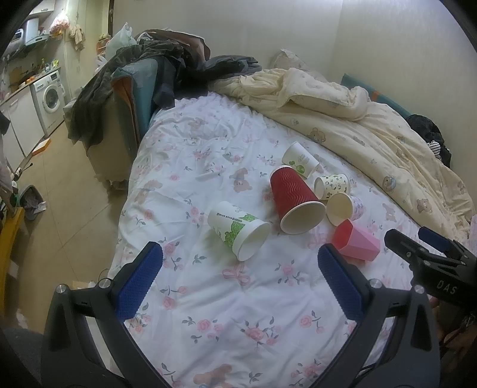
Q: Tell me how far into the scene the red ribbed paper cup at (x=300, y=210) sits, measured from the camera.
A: 29.6 centimetres
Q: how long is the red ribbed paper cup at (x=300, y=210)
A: 13.2 centimetres
